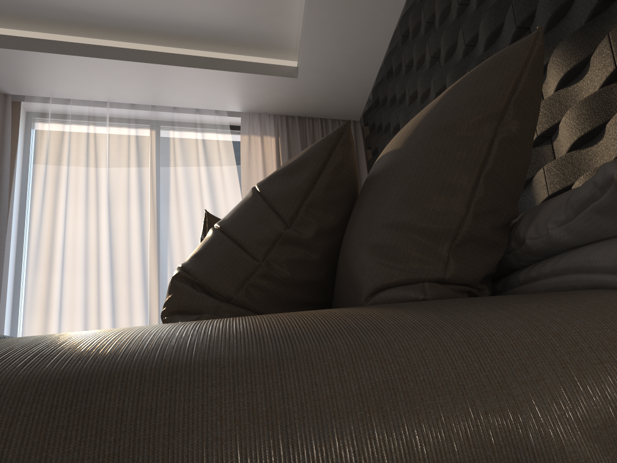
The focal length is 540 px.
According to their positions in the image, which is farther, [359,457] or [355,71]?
[355,71]

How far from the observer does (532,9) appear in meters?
1.66

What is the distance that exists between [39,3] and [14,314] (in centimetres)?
182

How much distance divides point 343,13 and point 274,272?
2395 millimetres

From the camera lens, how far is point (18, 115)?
3834mm

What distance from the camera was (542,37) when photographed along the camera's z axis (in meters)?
0.91

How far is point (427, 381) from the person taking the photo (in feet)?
1.38

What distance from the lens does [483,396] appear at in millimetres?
408

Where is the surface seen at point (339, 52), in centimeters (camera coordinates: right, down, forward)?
(20, -114, 342)

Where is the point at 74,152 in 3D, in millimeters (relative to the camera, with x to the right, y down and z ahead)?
(-1551, -528, 3777)

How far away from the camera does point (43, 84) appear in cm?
367

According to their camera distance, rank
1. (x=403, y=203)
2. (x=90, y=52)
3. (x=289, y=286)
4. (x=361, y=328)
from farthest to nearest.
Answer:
(x=90, y=52) → (x=289, y=286) → (x=403, y=203) → (x=361, y=328)

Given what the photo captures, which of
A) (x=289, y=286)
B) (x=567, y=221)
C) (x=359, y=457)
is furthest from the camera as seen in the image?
(x=289, y=286)

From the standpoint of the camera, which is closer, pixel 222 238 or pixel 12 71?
pixel 222 238

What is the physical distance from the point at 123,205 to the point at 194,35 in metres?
1.21

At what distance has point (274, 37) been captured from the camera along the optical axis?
3546mm

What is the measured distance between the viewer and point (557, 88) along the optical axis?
155 cm

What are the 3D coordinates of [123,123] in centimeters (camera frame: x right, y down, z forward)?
(-128, -75, 391)

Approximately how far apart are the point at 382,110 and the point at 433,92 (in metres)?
1.15

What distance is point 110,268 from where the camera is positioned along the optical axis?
12.1 ft

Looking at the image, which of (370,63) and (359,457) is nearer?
(359,457)

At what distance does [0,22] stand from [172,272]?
1777 mm

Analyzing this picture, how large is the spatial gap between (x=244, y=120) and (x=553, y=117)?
2.91m
